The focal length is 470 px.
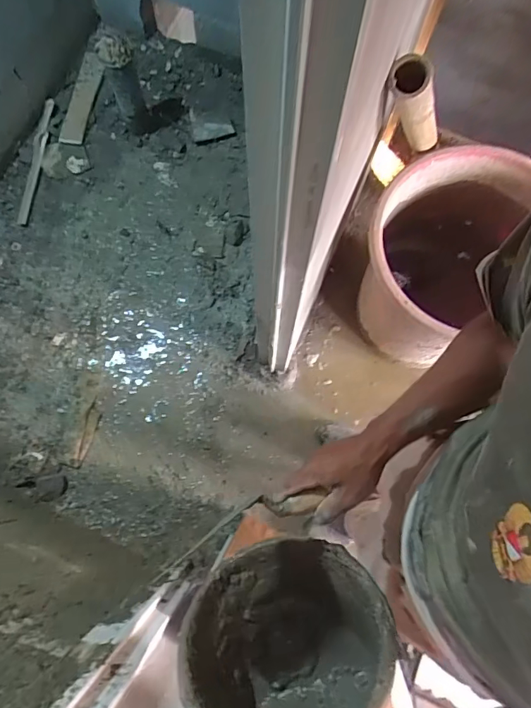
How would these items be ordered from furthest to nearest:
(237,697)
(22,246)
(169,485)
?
(22,246), (169,485), (237,697)

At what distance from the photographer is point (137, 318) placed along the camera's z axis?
1.492 meters

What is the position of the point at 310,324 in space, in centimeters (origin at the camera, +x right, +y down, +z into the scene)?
(14.5, -9.4, 149.6)

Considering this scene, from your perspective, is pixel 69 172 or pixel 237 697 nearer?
pixel 237 697

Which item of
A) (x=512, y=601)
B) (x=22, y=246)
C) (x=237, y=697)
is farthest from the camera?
(x=22, y=246)

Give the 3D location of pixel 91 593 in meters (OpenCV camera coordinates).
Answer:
(-0.343, 0.473, 0.920)

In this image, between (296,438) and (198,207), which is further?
(198,207)

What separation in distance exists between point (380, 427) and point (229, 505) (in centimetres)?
93.2

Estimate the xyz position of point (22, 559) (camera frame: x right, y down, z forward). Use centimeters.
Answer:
(-49.3, 41.6, 94.7)

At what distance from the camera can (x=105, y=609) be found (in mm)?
884

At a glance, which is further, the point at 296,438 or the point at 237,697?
the point at 296,438

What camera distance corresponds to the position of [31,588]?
837 mm

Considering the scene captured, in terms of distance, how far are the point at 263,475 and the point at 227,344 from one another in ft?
1.374

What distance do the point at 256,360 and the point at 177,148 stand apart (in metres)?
0.799

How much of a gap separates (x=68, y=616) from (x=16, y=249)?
1.182 m

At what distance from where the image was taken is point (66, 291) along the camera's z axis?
1534 millimetres

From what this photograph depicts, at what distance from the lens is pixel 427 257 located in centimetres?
142.1

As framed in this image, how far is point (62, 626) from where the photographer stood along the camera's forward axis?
76.1cm

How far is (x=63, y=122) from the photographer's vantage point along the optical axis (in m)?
1.591

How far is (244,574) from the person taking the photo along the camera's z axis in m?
0.688

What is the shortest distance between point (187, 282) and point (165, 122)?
0.583 metres

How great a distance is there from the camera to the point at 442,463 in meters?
0.543

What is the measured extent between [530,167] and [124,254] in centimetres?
119.1
